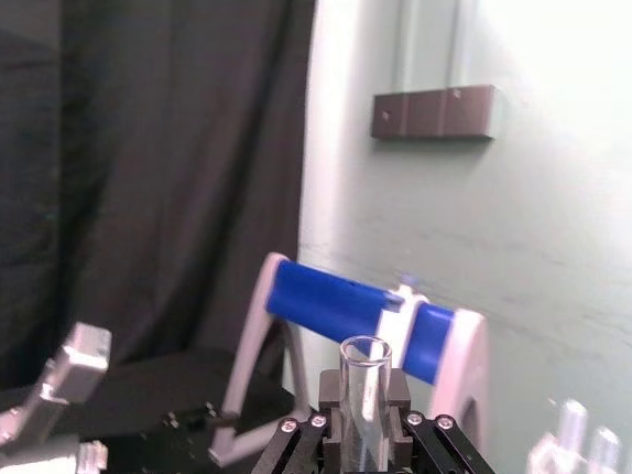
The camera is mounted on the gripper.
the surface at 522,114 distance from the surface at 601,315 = 13.7 in.
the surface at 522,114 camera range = 28.1 in.
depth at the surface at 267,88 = 35.3 in.
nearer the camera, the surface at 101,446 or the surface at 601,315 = The surface at 101,446.
